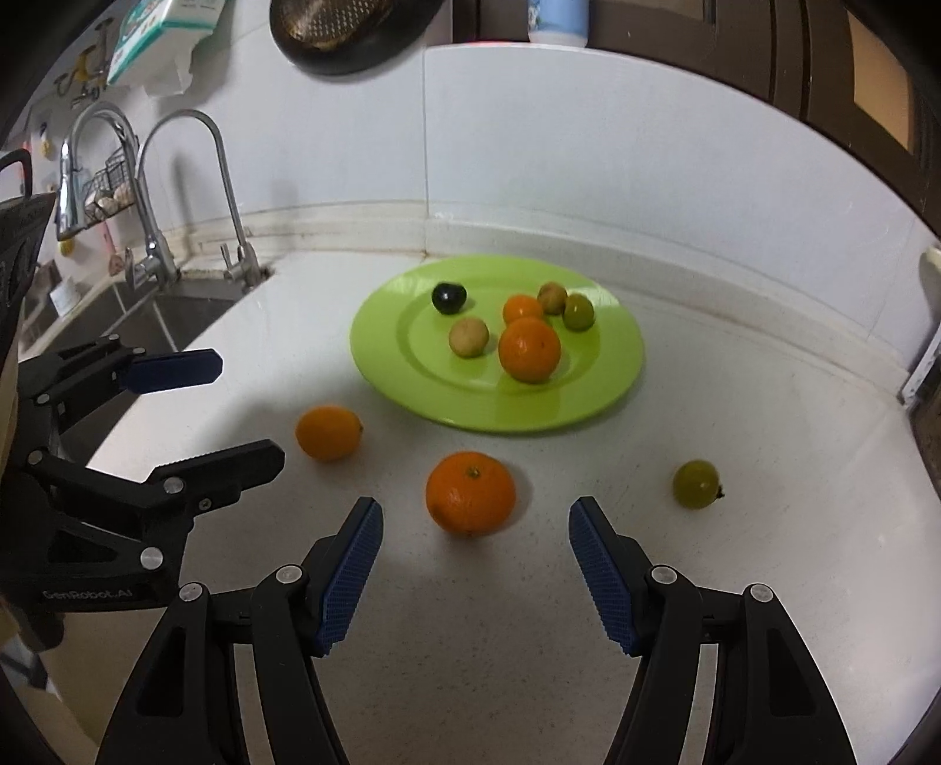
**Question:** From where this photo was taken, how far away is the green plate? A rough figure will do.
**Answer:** 251 mm

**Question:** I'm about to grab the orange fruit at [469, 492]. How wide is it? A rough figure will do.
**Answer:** 40 mm

